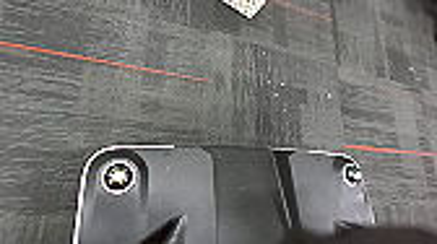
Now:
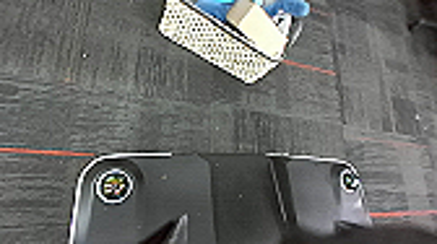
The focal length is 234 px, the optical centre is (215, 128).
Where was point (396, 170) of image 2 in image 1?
[389, 112]
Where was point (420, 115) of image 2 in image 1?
[414, 67]
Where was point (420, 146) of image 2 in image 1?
[412, 94]
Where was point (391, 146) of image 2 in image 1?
[385, 91]
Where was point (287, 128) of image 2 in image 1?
[284, 62]
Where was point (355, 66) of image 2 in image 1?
[351, 15]
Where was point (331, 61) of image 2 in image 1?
[328, 7]
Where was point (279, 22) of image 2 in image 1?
out of view
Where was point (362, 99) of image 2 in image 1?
[357, 46]
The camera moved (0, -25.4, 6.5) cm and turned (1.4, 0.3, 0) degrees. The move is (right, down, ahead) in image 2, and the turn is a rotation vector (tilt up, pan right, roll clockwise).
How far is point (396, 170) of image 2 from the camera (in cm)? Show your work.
In image 1: (389, 112)
Lens distortion: small
With the camera's turn undone = (389, 112) rotated by (-1.4, -0.3, 0) degrees = (387, 118)
Shift in y = 118 − 170 = -52 px
Pixels from centre = 118 − 128 = -10 px
Depth = (focal length × move down − pixels from centre × move ahead) / shift = (234 × (-25.4) − (-10) × 6.5) / (-52) = (-5943.6 − (-65)) / (-52) = -5878.6 / (-52) = 113.1 cm
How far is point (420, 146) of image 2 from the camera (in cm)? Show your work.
In image 1: (412, 94)
Lens distortion: small
With the camera's turn undone = (412, 94) rotated by (-1.4, -0.3, 0) degrees = (409, 100)
Shift in y = 100 − 146 = -46 px
Pixels from centre = 100 − 128 = -28 px
Depth = (focal length × move down − pixels from centre × move ahead) / shift = (234 × (-25.4) − (-28) × 6.5) / (-46) = (-5943.6 − (-182)) / (-46) = -5761.6 / (-46) = 125.3 cm
